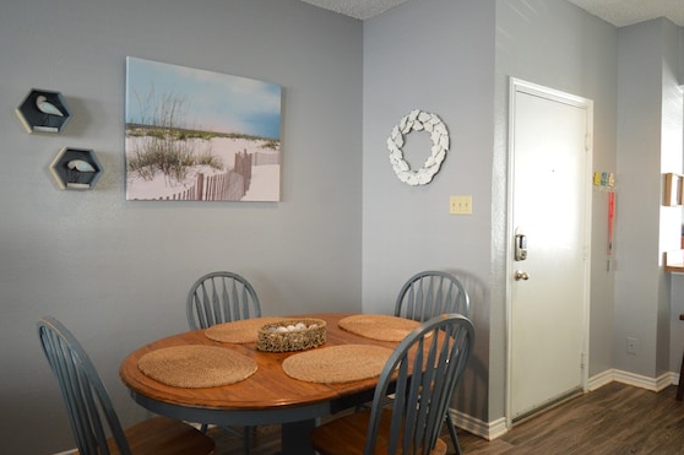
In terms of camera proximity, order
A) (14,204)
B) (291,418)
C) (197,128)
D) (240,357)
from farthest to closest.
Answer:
(197,128)
(14,204)
(240,357)
(291,418)

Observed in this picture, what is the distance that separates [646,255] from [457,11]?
7.17 feet

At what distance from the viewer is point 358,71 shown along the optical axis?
3556mm

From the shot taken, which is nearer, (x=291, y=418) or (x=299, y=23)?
(x=291, y=418)

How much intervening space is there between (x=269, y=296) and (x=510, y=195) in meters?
1.56

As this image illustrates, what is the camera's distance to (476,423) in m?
2.86

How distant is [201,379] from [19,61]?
5.60 ft

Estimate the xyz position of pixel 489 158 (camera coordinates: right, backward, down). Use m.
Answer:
(0.82, -2.81, -0.38)

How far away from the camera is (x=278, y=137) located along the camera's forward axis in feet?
10.2

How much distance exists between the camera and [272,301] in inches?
124

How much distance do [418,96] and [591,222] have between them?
1514 millimetres

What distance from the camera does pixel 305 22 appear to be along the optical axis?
3257 mm

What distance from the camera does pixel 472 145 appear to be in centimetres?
289

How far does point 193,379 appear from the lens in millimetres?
1624

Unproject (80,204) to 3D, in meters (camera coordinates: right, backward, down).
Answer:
(-1.28, -2.40, -0.11)

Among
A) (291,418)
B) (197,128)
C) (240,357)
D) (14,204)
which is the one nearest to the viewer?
(291,418)

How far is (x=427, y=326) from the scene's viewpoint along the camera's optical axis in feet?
5.14

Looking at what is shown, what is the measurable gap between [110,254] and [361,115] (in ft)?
6.33

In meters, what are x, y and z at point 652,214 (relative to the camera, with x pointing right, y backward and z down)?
(2.18, -3.60, -0.09)

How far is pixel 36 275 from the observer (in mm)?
2281

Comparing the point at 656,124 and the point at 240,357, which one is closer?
the point at 240,357

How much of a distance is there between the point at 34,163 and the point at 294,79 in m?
1.61

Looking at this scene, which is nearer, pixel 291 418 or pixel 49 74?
pixel 291 418
